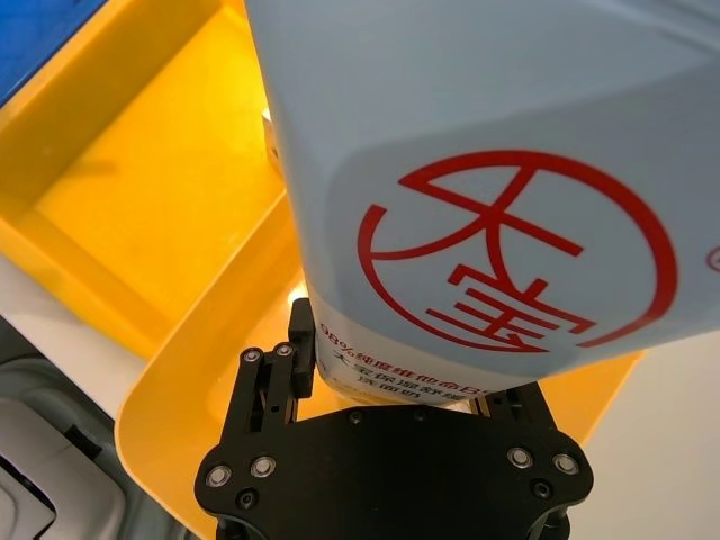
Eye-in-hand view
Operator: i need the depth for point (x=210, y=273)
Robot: About 0.328 metres from the camera.
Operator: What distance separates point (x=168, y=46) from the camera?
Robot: It's roughly 0.324 metres from the lens.
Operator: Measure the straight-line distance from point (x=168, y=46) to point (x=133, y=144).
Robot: Looks like 0.077 metres.
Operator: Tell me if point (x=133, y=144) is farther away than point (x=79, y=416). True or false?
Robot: false
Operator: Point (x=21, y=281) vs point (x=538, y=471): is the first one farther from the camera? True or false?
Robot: true
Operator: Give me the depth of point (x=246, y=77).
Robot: The camera is 0.339 metres from point (x=246, y=77).
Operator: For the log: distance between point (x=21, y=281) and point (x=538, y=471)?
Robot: roughly 0.374 metres
